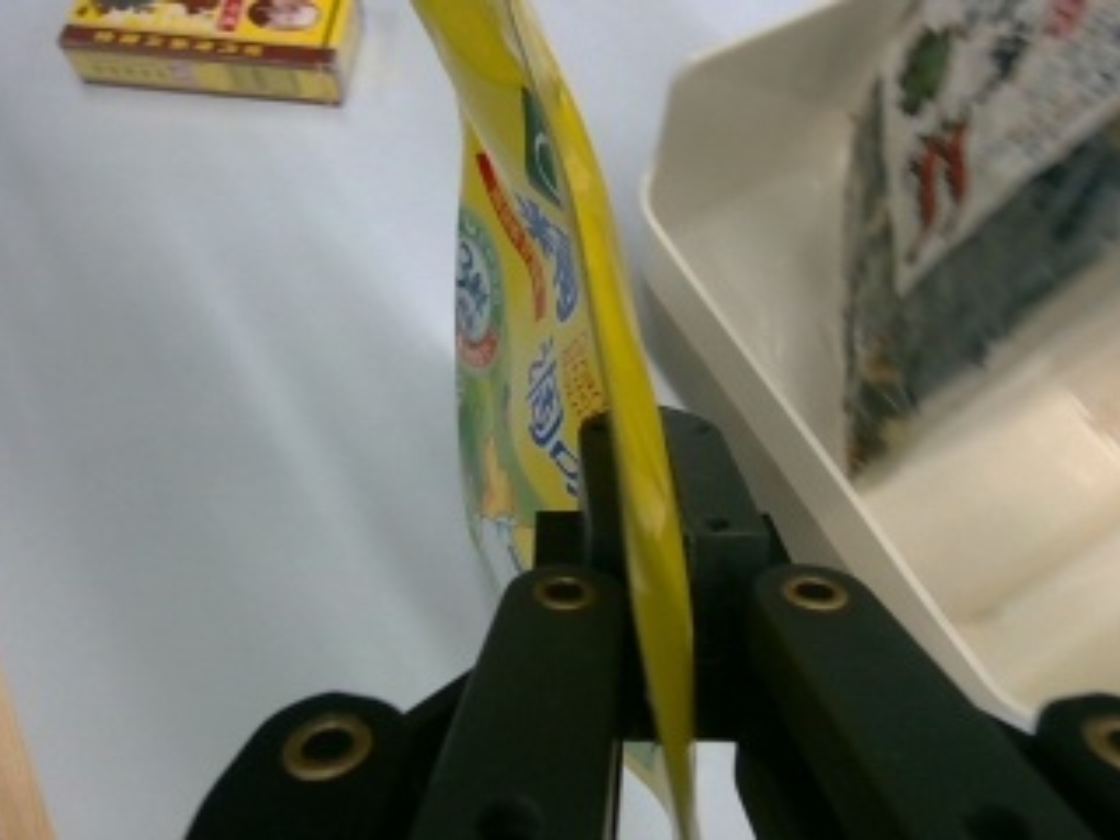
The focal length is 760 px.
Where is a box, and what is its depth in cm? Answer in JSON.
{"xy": [236, 47], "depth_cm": 33.0}
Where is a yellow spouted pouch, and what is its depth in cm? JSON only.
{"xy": [554, 369], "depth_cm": 13.1}
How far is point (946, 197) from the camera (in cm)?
20.1
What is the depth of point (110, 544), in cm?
26.8
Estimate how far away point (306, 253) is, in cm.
31.8
